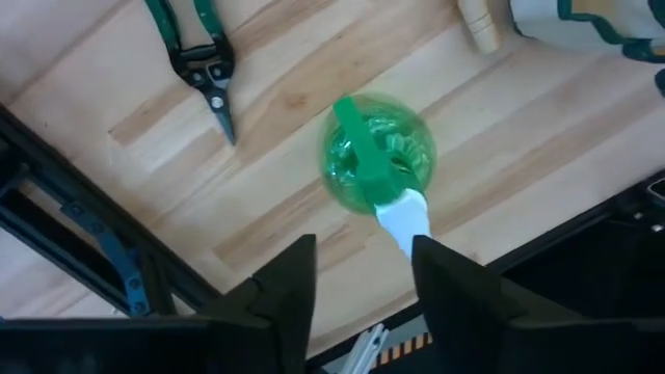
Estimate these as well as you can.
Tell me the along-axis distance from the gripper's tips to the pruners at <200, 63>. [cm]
15.9 centimeters
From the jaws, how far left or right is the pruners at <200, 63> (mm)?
left 108 millimeters
